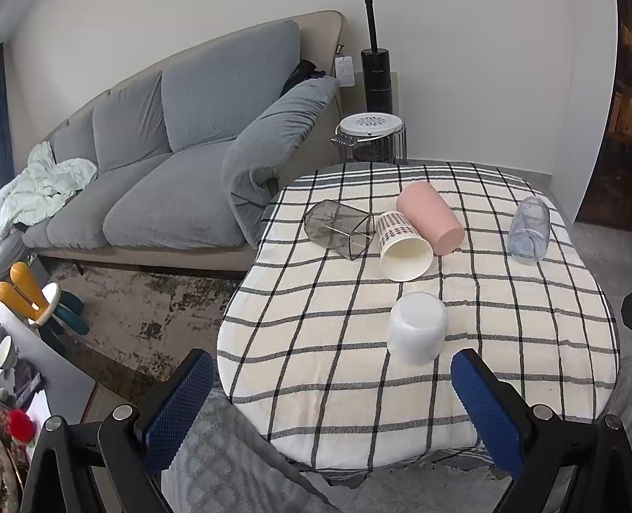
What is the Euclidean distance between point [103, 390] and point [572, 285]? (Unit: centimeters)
It's about 87.4 centimeters.
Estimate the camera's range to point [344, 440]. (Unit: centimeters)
25.0 centimeters from the camera.
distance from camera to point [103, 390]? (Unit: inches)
Maybe 17.2 inches.
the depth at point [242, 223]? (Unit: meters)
Maybe 0.702 meters.
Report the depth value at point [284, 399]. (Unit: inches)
11.6 inches or so.
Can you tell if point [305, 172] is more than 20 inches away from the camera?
Yep
